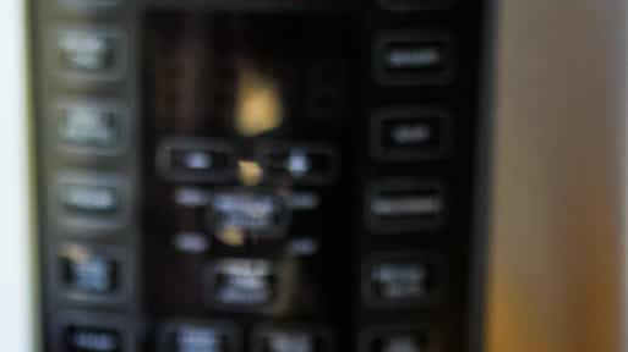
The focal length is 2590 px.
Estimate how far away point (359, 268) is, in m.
0.777
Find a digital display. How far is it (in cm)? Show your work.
Location: (249, 72)
Endpoints: (147, 70), (355, 76)
Span in pixels = √((355 − 147)² + (76 − 70)²) = 208 px
Physical span ≈ 6.1 cm
Distance = focal length × physical span ÷ span in pixels = 2590 × 6.1 ÷ 208 = 76.0 cm
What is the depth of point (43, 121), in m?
0.783
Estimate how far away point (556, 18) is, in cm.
76.2
